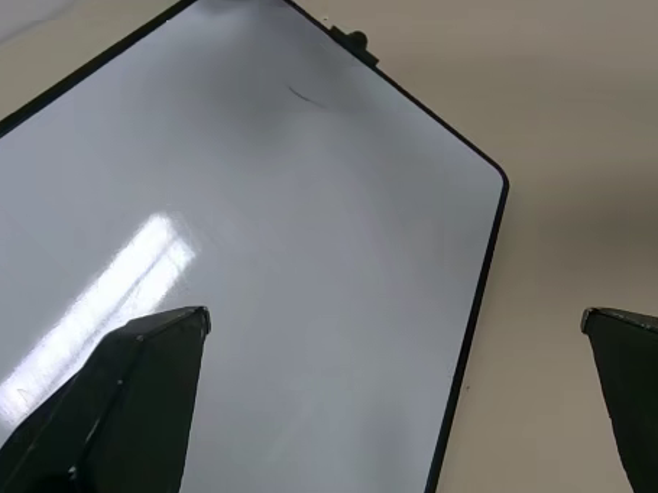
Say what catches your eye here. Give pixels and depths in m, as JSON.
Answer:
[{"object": "short thin stroke", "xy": [308, 94], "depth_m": 0.282}]

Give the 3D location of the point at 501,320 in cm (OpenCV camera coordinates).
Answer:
(8.2, 3.6, 26.6)

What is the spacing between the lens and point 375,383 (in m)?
0.216

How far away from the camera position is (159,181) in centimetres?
21.2

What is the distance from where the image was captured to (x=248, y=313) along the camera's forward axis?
203 millimetres

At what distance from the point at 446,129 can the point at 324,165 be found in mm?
99

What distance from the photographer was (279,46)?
0.285 metres

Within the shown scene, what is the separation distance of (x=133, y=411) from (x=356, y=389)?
150mm

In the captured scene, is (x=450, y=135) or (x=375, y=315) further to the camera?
(x=450, y=135)

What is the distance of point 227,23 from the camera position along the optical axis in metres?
0.270

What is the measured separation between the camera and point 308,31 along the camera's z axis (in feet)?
0.996

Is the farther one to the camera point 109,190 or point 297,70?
point 297,70

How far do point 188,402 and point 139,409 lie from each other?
2.1cm

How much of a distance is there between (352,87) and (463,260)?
0.357ft

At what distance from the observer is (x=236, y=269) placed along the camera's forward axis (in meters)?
0.210

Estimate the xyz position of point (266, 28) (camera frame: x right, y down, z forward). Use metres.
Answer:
(-0.030, -0.107, 0.285)

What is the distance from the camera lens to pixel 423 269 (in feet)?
0.858

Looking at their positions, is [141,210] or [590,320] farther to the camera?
[141,210]
